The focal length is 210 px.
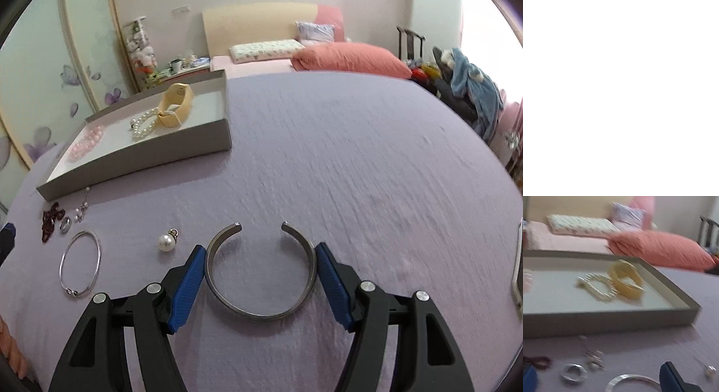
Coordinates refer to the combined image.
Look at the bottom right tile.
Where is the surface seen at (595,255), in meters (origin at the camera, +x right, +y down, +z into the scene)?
(-0.052, -0.078, 0.417)

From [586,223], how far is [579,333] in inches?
72.76

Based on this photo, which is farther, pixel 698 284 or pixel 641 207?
pixel 641 207

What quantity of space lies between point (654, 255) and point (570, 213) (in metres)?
1.23

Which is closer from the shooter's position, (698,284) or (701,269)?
(698,284)

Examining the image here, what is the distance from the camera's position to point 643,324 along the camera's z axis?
0.27 m

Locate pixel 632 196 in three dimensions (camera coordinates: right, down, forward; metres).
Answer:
(0.153, -1.158, 2.263)

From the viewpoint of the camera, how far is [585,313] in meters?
0.22

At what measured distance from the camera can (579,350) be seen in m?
0.21

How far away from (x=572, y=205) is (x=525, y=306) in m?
2.05

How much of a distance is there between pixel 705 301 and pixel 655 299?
14.6 cm

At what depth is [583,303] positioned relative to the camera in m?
0.30

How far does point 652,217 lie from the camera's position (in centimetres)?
261.3

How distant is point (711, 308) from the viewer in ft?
1.36

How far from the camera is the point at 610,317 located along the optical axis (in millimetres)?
236

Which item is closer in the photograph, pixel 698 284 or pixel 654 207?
pixel 698 284

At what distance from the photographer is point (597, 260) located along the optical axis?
1.383ft
